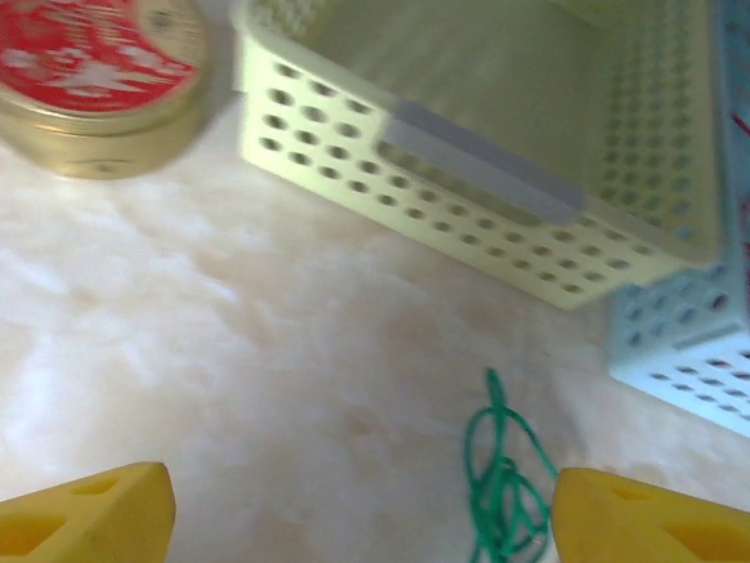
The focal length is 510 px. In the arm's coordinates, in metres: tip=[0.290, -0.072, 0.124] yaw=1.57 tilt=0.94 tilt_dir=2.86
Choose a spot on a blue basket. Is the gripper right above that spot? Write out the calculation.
Blue basket: at (690, 344)
Where the gripper would land: (257, 514)
Error right in the picture ≈ 0.170 m
Error up in the picture ≈ 0.069 m
Picture right, in the arm's axes = (cos(yaw), sin(yaw)) = (cos(1.57), sin(1.57)) = (0.001, 1.000)
Picture up, in the arm's axes = (-sin(yaw), cos(yaw)) = (-1.000, 0.001)
Move = error right × picture right + error up × picture up = 0.170 × (0.001, 1.000) + 0.069 × (-1.000, 0.001) = (-0.069, 0.170) m
Target = tip + move = (0.290, -0.072) + (-0.069, 0.170) = (0.221, 0.098) m
Distance to move = √((-0.069)² + 0.170²) = 0.183 m
Lined up (within 0.02 m)? 0.183 ≥ 0.02, so no
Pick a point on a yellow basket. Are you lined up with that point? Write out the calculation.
Yellow basket: at (528, 134)
Where the gripper would land: (257, 514)
Error right in the picture ≈ 0.148 m
Error up in the picture ≈ 0.224 m
Picture right, in the arm's axes = (cos(yaw), sin(yaw)) = (cos(1.57), sin(1.57)) = (0.001, 1.000)
Picture up, in the arm's axes = (-sin(yaw), cos(yaw)) = (-1.000, 0.001)
Move = error right × picture right + error up × picture up = 0.148 × (0.001, 1.000) + 0.224 × (-1.000, 0.001) = (-0.224, 0.148) m
Target = tip + move = (0.290, -0.072) + (-0.224, 0.148) = (0.066, 0.076) m
Distance to move = √((-0.224)² + 0.148²) = 0.268 m
Lined up (within 0.02 m)? 0.268 ≥ 0.02, so no
